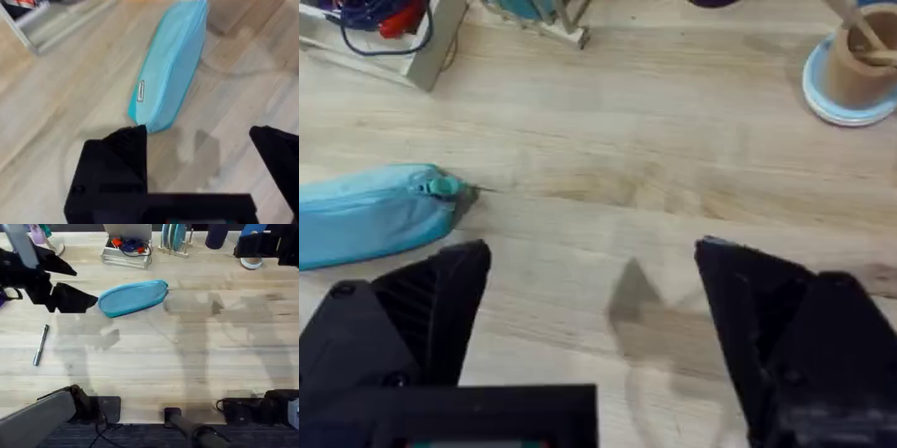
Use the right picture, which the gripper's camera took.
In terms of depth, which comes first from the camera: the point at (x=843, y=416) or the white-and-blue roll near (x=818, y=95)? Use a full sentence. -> Of the point at (x=843, y=416) and the white-and-blue roll near (x=818, y=95), the camera is closer to the point at (x=843, y=416).
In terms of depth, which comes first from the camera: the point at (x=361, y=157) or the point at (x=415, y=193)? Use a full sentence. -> Of the point at (x=361, y=157) and the point at (x=415, y=193), the camera is closer to the point at (x=415, y=193).
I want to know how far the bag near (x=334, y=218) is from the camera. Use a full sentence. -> Judging by eye, the bag near (x=334, y=218) is 39.3 cm from the camera.
